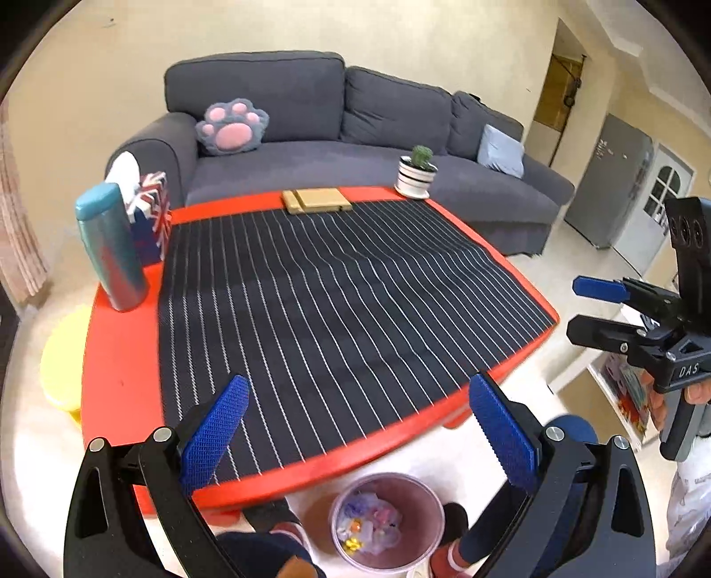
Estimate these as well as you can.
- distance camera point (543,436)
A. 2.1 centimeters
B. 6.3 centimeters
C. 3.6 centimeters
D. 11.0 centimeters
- B.
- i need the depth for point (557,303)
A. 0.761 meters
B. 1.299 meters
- B.
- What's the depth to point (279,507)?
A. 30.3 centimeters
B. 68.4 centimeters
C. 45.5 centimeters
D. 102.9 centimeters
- C.
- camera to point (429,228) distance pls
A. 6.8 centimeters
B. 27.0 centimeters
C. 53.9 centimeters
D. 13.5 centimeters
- C.
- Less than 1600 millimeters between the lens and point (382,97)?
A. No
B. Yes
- B.
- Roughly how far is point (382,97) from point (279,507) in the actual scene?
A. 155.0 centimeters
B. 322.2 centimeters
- A.
